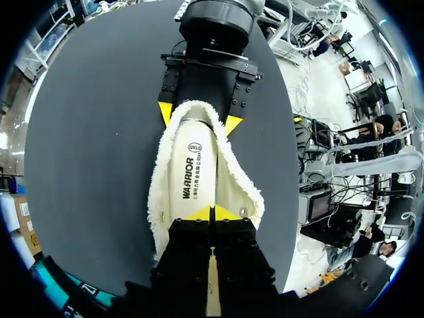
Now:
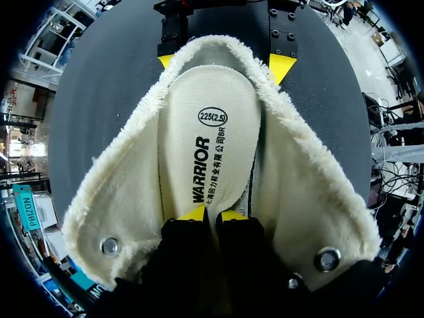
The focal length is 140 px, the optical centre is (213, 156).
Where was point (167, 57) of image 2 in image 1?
[164, 104]
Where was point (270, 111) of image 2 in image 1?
[221, 151]
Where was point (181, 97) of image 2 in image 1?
[177, 138]
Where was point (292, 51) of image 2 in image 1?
[242, 114]
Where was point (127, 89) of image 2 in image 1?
[126, 115]
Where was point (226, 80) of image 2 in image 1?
[201, 132]
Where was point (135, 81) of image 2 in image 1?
[133, 110]
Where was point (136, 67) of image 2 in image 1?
[134, 97]
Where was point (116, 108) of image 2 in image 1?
[115, 128]
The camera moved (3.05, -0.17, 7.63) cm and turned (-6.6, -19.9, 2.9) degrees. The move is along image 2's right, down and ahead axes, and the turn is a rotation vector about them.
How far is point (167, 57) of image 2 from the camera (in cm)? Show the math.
In image 1: (164, 104)
Lens distortion: too large to triangulate
Estimated depth ≈ 9.4 cm
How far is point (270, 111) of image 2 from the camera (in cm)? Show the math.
In image 1: (221, 151)
Lens distortion: too large to triangulate
Estimated depth ≈ 6.5 cm
